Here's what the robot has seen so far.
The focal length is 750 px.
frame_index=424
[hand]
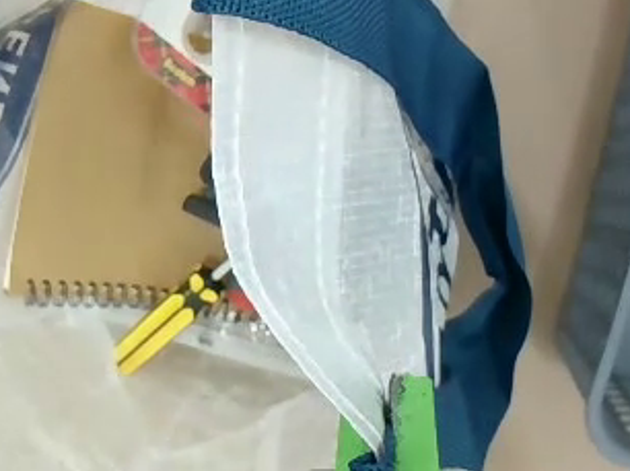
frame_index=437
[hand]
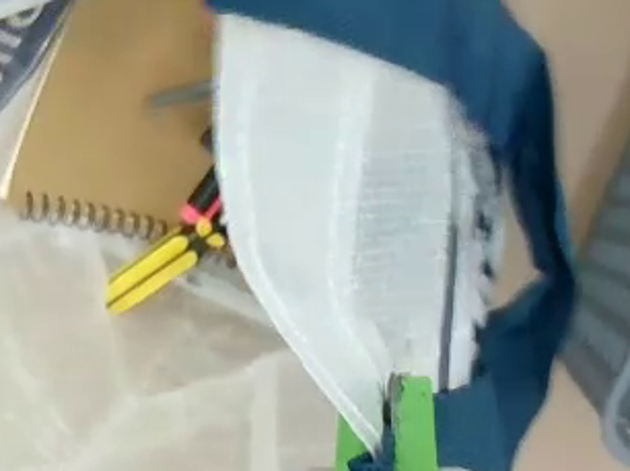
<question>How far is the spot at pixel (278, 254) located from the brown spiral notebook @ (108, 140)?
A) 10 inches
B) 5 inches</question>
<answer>A</answer>
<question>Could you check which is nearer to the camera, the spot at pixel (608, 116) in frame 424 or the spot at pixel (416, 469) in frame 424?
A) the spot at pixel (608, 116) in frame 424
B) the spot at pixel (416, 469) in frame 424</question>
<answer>B</answer>
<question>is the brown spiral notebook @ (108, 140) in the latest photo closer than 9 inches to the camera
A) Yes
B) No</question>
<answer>B</answer>
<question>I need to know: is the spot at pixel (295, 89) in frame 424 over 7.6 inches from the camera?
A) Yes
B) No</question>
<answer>B</answer>
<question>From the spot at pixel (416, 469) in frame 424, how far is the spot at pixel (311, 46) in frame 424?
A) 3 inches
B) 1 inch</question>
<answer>A</answer>
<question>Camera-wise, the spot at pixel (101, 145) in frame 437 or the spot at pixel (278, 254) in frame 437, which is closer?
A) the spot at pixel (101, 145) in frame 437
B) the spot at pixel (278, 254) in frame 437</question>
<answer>B</answer>
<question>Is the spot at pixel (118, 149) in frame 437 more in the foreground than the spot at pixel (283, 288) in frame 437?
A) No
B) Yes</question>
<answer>A</answer>
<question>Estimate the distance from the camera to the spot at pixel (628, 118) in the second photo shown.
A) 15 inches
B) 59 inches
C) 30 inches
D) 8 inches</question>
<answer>A</answer>
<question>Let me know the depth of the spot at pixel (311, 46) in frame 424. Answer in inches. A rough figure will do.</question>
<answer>4 inches</answer>
